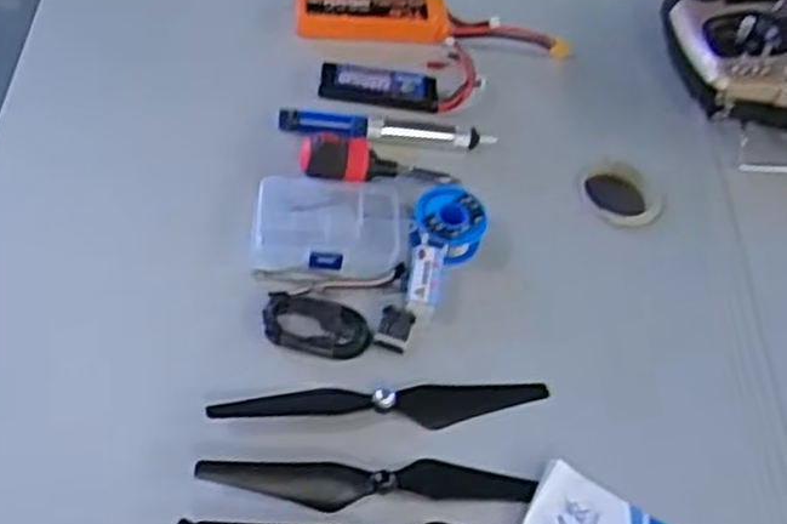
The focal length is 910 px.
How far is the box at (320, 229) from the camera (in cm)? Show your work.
Edges: (251, 227), (408, 234)
True size ~ 11.9 cm
Size in the image = sqrt((408 - 251)**2 + (234 - 227)**2) = 157 px
Distance from the camera = focal length * true size / size in the image = 910 * 11.9 / 157 = 69.0 cm
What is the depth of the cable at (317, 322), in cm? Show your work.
Edges: (261, 314), (373, 339)
True size ~ 8.1 cm
Size in the image = sqrt((373 - 261)**2 + (339 - 314)**2) = 115 px
Distance from the camera = focal length * true size / size in the image = 910 * 8.1 / 115 = 64.1 cm
